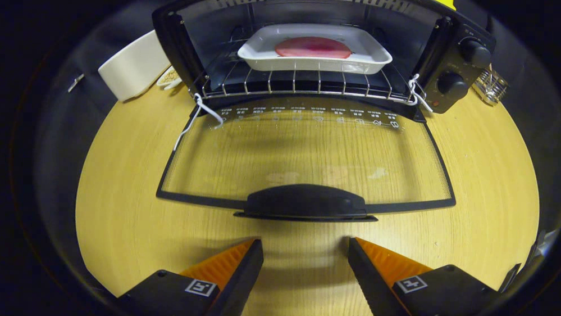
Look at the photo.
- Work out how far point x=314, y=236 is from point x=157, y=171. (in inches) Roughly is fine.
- 9 inches
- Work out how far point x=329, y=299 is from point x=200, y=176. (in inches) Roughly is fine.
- 8 inches
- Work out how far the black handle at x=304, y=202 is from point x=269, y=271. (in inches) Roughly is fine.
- 3 inches
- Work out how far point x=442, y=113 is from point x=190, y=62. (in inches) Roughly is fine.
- 13 inches
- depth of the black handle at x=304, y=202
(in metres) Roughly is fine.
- 0.17 metres
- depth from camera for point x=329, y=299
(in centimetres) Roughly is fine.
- 12 centimetres
